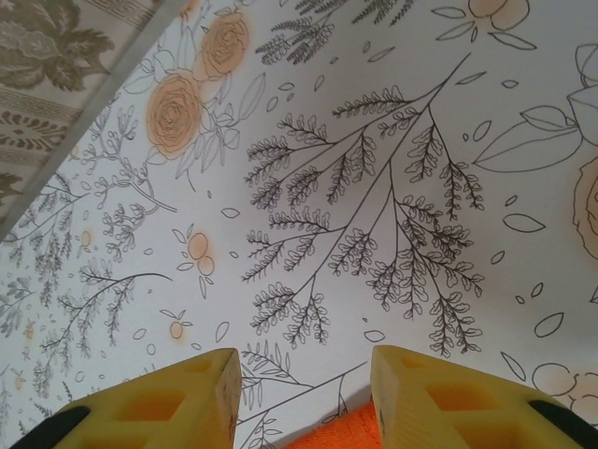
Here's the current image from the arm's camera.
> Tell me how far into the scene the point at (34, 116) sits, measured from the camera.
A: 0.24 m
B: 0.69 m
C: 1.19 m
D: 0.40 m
A: 0.24 m
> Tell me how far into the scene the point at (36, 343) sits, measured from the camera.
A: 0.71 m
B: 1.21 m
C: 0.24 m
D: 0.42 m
C: 0.24 m
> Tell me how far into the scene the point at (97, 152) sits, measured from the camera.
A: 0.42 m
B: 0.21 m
B: 0.21 m
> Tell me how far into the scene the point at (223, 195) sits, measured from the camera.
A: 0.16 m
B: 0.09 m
A: 0.16 m
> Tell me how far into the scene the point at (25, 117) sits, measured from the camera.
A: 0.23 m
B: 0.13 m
A: 0.23 m
